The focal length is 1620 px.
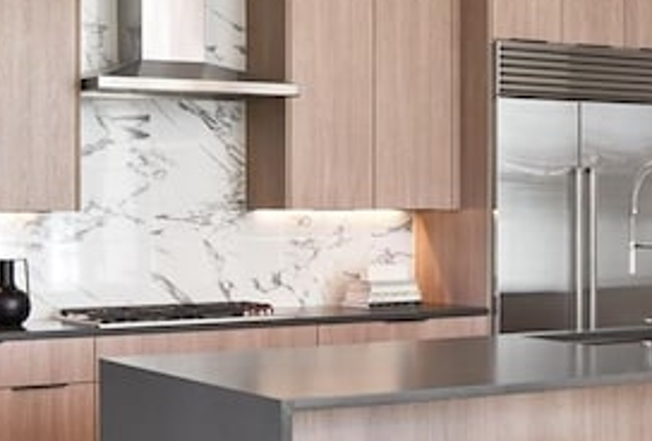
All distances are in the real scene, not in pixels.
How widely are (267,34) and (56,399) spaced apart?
1790 mm

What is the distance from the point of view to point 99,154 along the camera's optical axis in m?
6.52

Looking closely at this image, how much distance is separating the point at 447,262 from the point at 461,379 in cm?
319

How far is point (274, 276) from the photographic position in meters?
6.91

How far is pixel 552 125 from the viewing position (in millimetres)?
6934

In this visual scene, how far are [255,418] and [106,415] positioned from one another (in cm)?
81

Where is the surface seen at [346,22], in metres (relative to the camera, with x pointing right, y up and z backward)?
(0.09, 0.81, -6.66)

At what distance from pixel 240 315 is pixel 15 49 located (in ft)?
4.44

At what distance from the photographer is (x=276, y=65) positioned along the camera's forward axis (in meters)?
6.62

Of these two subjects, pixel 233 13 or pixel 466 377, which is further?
pixel 233 13

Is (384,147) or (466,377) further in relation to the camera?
(384,147)

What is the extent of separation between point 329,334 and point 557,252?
45.7 inches

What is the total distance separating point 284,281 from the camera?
6.94 meters

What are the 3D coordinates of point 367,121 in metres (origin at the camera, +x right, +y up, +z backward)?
(0.18, 0.41, -6.73)

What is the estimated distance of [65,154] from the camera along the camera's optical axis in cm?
606

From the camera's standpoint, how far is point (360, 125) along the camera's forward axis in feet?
22.0

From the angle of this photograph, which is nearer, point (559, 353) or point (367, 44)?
point (559, 353)

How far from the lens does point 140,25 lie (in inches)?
249

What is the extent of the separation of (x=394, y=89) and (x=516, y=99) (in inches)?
20.6

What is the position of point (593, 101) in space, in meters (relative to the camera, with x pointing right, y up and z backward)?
(1.17, 0.52, -7.05)

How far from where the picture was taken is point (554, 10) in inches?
274
